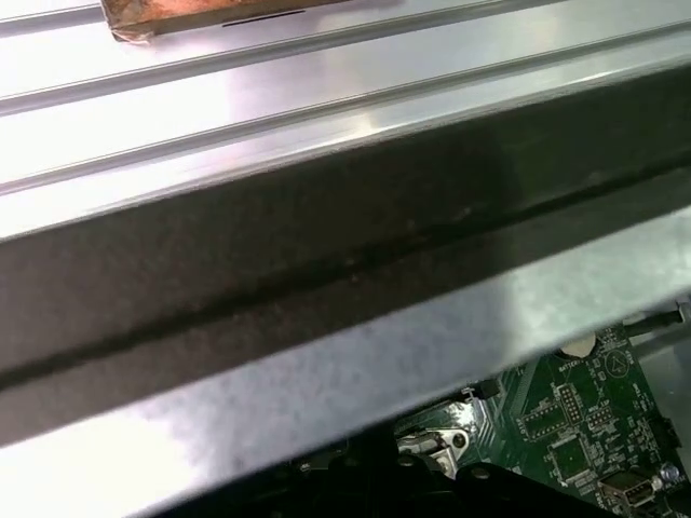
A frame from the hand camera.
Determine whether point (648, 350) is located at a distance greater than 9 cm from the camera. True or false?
True
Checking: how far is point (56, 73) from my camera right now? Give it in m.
Its depth is about 0.200 m.
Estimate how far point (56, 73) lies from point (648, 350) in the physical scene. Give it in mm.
Around 320 mm, point to point.
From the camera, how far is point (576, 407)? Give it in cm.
Maybe 18.8 cm.
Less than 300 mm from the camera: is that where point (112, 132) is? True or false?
True
